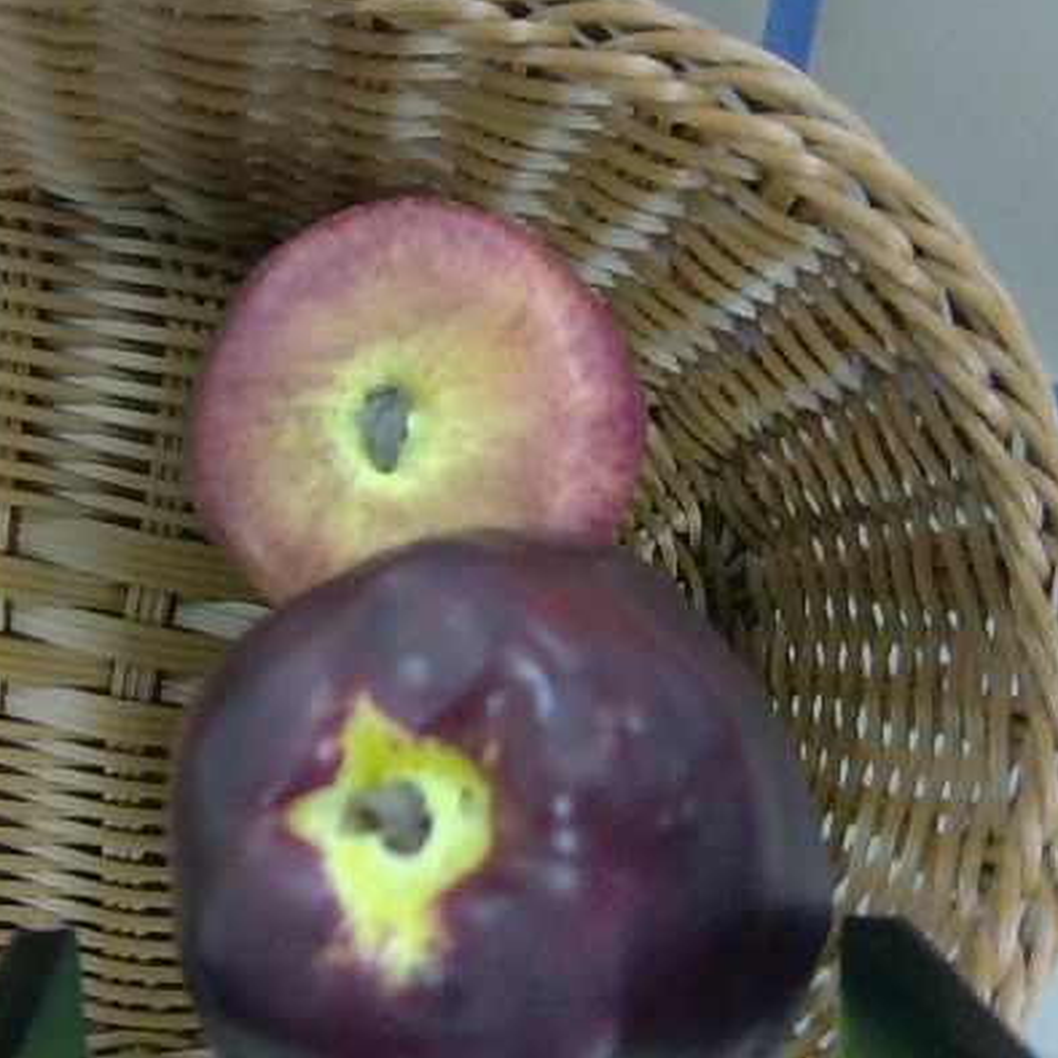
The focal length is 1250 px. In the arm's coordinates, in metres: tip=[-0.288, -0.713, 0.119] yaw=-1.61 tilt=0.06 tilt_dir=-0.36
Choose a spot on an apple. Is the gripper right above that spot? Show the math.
Apple: at (500, 857)
Where the gripper would land: (451, 951)
Error right in the image ≈ 0.005 m
Error up in the image ≈ 0.017 m
Image right, in the arm's axes = (cos(yaw), sin(yaw)) = (cos(-1.61), sin(-1.61)) = (-0.039, -0.999)
Image up, in the arm's axes = (-sin(yaw), cos(yaw)) = (0.999, -0.039)
Move = error right · image right + error up · image up = 0.005 · (-0.039, -0.999) + 0.017 · (0.999, -0.039) = (0.017, -0.006) m
New position = tip + move = (-0.288, -0.713) + (0.017, -0.006) = (-0.271, -0.719) m
Length of the move = √(0.017² + (-0.006)²) = 0.018 m
Lined up (within 0.02 m)? 0.018 < 0.02, so yes
